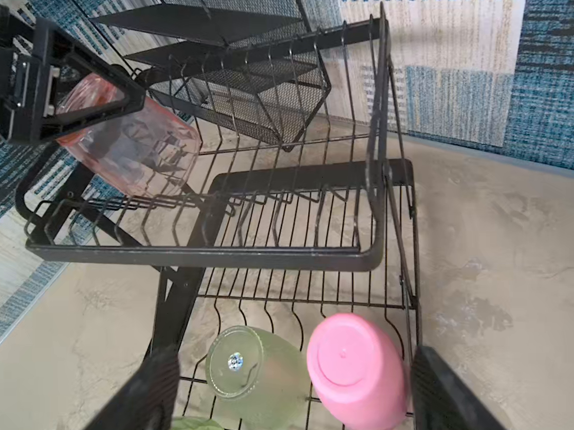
To reach the inverted pink cup located at (356, 377), which way would the frosted yellow-green cup located at (255, 377) need to slide across the image, right or left?
right

Quick check: does the translucent reddish-pink cup located at (136, 147) need to move right to match the stationary gripper's horizontal position? Answer yes or no.
yes

Would the fingertips undershoot the translucent reddish-pink cup located at (136, 147) if the gripper advanced 4 inches? Answer yes or no.
yes

With the translucent reddish-pink cup located at (136, 147) as the fixed target, is the inverted pink cup located at (356, 377) moved down or up in the image?
up

Which vertical direction in the frame gets the frosted yellow-green cup located at (255, 377) over to the translucent reddish-pink cup located at (136, 147)?
up

